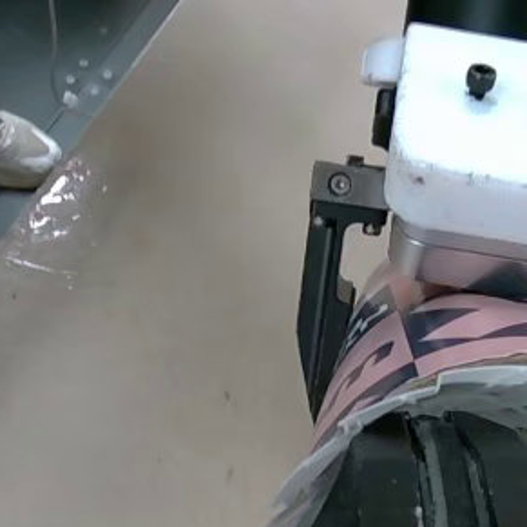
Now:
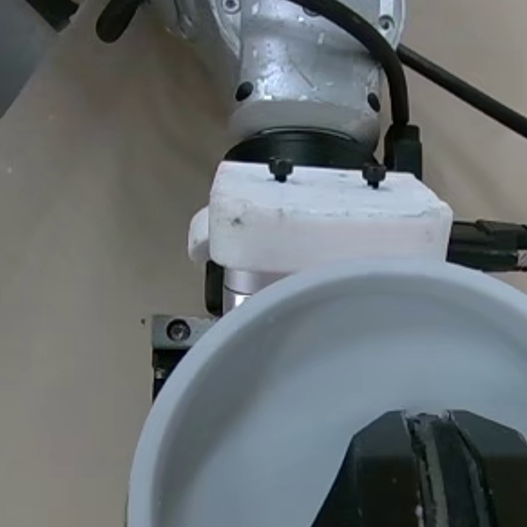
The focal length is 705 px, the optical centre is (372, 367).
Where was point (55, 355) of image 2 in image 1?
out of view
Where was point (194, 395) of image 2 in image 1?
moved
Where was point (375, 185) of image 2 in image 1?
moved
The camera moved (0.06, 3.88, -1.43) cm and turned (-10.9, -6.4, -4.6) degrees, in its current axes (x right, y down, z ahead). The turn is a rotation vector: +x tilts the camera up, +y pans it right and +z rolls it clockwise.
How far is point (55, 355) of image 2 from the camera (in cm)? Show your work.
Match in image 1: out of view, so can't triangulate
Depth by eye ≈ 22.0 cm
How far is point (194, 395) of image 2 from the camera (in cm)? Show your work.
Match in image 1: it moved, so can't triangulate
Depth by eye ≈ 9.2 cm
